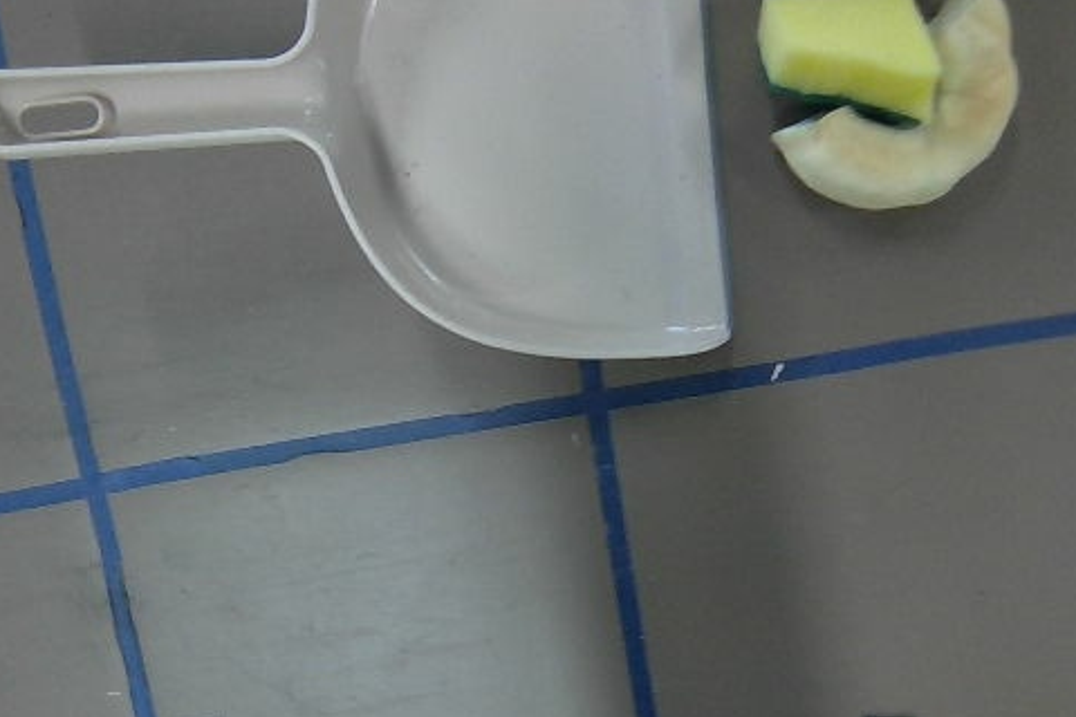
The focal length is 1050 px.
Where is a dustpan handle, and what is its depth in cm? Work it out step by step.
Position in the image: (144, 106)
Edges: (140, 66), (145, 149)
Span in the image = √((145 - 140)² + (149 - 66)²) = 83 px
Physical span ≈ 3.2 cm
Depth = focal length × physical span / span in the image = 1050 × 3.2 / 83 = 40.5 cm
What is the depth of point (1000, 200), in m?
0.458
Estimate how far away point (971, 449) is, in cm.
47.2
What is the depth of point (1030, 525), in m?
0.476
